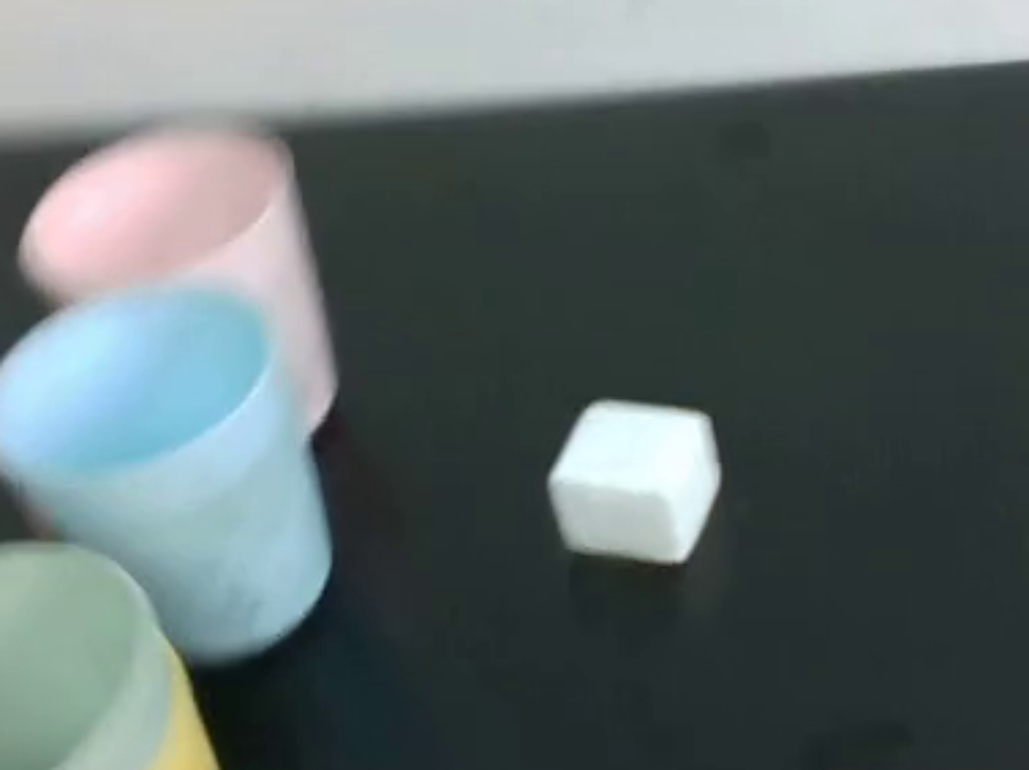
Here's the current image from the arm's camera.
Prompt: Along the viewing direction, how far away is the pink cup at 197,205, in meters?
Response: approximately 0.502 m

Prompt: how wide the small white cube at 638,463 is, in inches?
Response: approximately 1.9 in

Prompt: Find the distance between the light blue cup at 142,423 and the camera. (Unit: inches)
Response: approximately 17.3 in

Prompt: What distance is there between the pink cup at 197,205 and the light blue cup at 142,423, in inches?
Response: approximately 3.6 in

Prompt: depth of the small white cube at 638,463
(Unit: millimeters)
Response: approximately 436 mm

